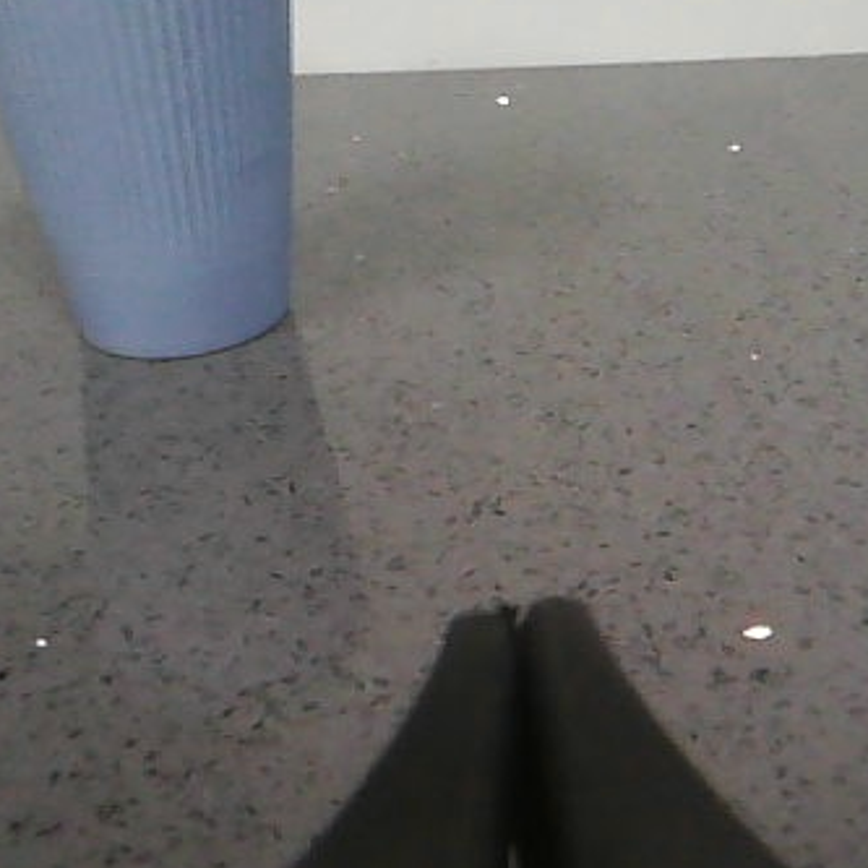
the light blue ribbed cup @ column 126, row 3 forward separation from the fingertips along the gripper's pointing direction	181 mm
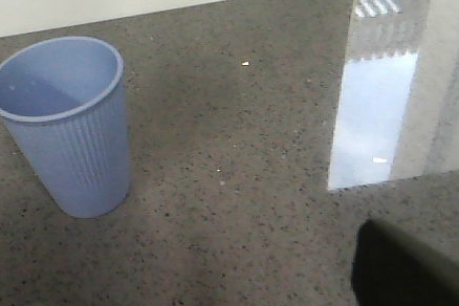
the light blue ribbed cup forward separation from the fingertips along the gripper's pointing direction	234 mm
